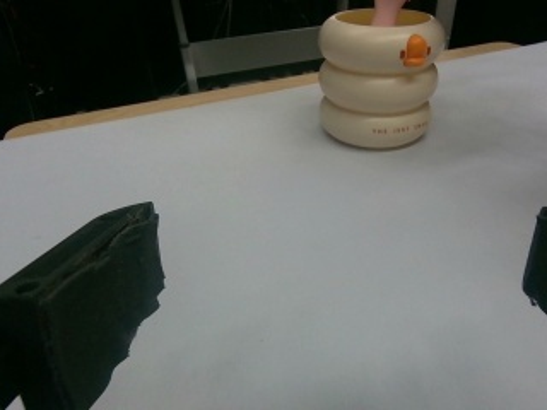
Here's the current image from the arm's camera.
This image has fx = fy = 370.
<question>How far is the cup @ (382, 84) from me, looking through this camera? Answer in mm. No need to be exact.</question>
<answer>280</answer>
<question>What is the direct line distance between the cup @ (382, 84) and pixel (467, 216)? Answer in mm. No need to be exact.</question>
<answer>119</answer>
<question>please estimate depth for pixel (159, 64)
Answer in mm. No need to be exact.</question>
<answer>1623</answer>
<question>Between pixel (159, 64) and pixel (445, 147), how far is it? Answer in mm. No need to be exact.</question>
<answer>1553</answer>
